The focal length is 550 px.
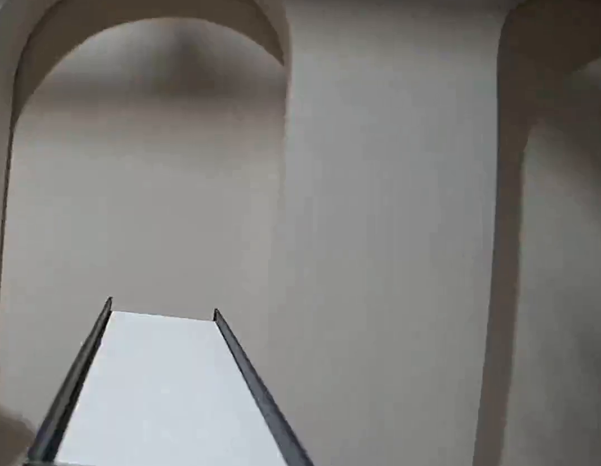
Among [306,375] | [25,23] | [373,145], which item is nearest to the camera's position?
[306,375]

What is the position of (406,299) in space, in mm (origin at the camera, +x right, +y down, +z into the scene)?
(251, 151, 1325)

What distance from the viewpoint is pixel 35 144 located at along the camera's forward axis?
1.50m

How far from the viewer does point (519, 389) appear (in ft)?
4.96

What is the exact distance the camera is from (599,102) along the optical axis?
164.7 centimetres

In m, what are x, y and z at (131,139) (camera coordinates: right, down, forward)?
(-0.459, -0.275, 1.522)

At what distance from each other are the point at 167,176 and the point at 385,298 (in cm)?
66.8

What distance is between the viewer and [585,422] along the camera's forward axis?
4.964 feet

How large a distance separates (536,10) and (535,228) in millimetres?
627

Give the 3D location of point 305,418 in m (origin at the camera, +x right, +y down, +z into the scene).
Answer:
(0.027, 0.430, 1.265)

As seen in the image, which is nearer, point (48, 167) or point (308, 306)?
point (308, 306)

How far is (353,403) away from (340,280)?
290mm

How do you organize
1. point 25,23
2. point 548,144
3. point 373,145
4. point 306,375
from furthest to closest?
point 548,144 > point 25,23 > point 373,145 > point 306,375

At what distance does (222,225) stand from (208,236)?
1.95 inches

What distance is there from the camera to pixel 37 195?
1.48 meters

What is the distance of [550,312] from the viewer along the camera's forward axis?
5.077 feet

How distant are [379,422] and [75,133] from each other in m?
1.13

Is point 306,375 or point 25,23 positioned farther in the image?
point 25,23

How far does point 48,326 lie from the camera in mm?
1428

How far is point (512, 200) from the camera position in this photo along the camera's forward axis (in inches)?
62.37

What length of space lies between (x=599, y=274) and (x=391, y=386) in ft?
2.31

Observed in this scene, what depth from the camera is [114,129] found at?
59.95 inches

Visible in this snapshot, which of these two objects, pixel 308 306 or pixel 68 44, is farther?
pixel 68 44
